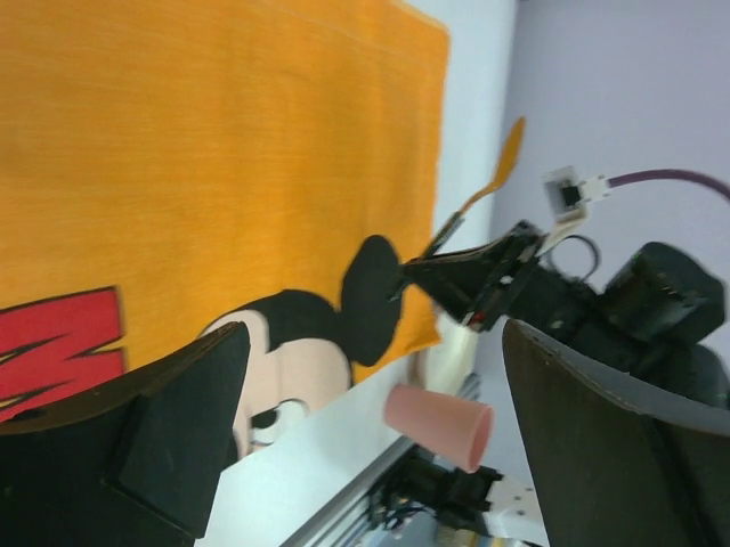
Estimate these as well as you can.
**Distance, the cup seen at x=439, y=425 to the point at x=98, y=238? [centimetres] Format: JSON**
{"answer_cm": 44.7}

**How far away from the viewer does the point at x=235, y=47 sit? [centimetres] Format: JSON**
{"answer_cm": 30.4}

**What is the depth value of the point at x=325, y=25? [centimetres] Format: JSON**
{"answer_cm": 37.0}

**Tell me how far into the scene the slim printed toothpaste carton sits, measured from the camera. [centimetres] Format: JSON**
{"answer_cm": null}

